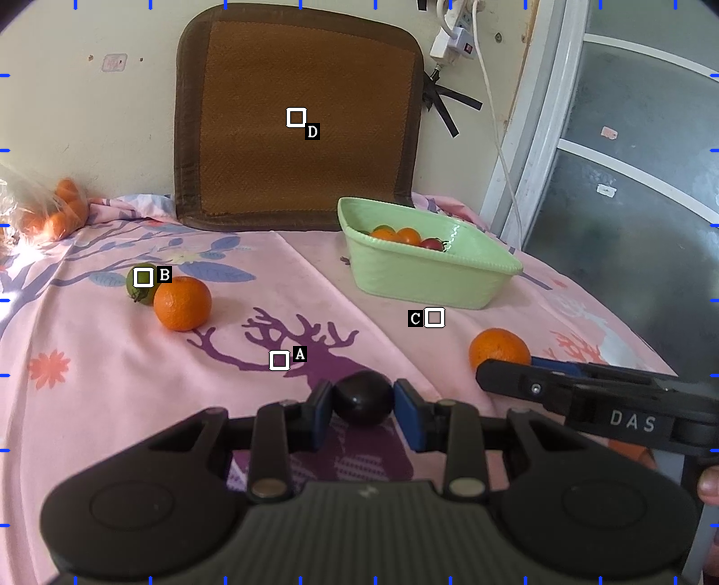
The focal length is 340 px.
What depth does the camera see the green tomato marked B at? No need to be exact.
Roughly 19 cm

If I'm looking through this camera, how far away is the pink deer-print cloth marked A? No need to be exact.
Roughly 19 cm

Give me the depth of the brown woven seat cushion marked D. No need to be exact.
Roughly 40 cm

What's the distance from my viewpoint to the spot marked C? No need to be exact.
Roughly 27 cm

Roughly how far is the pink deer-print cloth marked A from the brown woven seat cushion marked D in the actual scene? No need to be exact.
Roughly 37 cm

